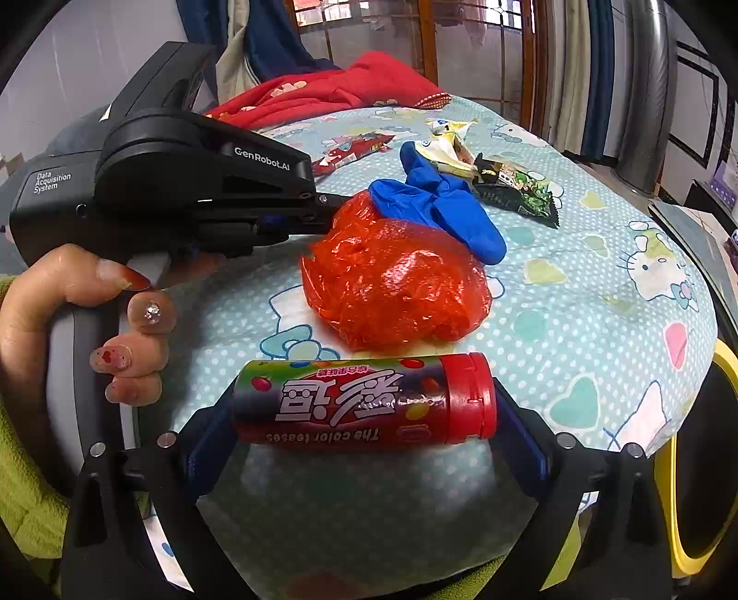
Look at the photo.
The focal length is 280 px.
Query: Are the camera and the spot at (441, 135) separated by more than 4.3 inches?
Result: Yep
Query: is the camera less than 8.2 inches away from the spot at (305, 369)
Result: Yep
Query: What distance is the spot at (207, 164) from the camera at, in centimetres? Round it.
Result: 7 centimetres
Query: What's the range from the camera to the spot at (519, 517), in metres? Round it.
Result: 0.07 metres
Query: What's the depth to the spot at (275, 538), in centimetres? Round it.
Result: 8 centimetres
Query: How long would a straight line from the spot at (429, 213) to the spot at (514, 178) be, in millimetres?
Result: 126 millimetres
